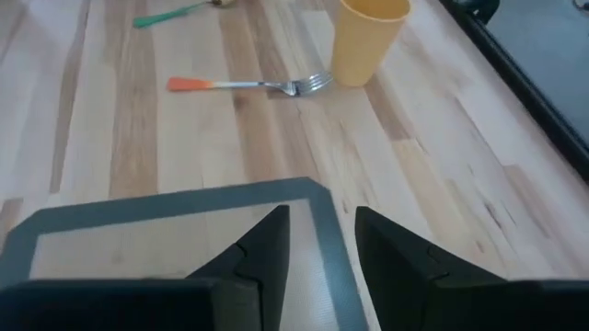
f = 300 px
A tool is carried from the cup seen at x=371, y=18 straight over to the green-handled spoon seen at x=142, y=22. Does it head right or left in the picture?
Left

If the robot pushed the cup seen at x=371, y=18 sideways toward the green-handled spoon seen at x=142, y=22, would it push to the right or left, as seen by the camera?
Left

